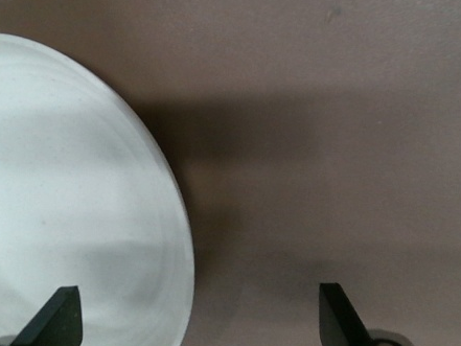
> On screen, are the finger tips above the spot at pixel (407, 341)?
yes
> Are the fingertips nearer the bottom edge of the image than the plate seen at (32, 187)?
yes
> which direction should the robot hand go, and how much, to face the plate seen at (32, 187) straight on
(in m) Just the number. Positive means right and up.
-0.094, +0.030
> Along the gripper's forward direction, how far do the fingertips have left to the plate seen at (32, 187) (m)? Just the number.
0.059
